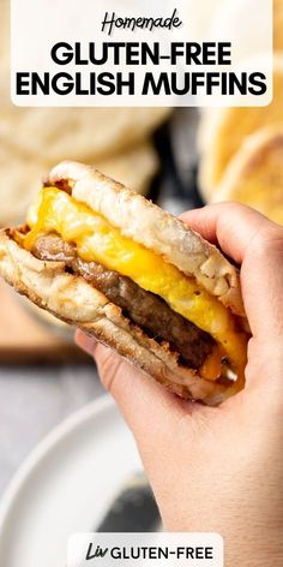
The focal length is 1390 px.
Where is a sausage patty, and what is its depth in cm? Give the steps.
Location: (132, 302)
Edges: (38, 237), (206, 354)
Apparent size = √((206 - 38)² + (354 - 237)²) = 205 px
True size ≈ 7.3 cm
Distance from the camera = focal length · true size / apparent size = 1390 · 7.3 / 205 = 49.5 cm
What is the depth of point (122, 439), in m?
0.663
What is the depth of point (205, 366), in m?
0.502
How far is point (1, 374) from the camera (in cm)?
67.9
